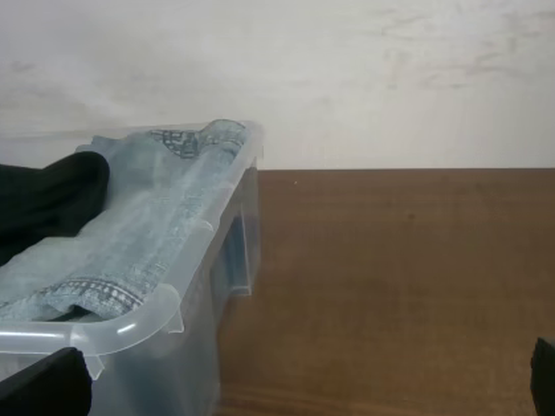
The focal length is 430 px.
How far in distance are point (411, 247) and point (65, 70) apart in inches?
22.13

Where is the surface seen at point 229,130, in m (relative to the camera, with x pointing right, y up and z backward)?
(-0.040, 0.065, -0.365)

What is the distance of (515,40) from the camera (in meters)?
0.50

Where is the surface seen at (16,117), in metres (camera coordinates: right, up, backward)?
(-0.427, 0.149, -0.717)

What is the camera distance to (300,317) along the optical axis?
0.36m

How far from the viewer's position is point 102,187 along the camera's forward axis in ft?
1.10

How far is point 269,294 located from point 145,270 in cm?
18.3

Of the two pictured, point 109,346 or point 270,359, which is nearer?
point 109,346

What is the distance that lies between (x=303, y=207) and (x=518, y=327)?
276mm

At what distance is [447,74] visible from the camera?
0.54 m

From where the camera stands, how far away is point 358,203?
529mm

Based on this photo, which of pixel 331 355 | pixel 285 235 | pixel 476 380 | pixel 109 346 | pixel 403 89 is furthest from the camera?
pixel 403 89

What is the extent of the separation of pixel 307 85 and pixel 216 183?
1.102 feet

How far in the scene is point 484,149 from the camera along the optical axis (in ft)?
1.87

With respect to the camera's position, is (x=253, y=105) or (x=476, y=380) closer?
(x=476, y=380)

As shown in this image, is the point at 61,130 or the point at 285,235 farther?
the point at 61,130

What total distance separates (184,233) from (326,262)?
21.0cm

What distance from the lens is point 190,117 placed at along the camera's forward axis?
64.6 cm

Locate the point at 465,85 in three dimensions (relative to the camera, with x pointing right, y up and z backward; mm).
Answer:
(240, 156, -538)

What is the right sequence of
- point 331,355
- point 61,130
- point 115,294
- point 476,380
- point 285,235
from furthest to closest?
point 61,130, point 285,235, point 331,355, point 476,380, point 115,294

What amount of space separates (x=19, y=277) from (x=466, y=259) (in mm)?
371

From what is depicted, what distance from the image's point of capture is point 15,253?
299mm

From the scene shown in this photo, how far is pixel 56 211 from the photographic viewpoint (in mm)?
314
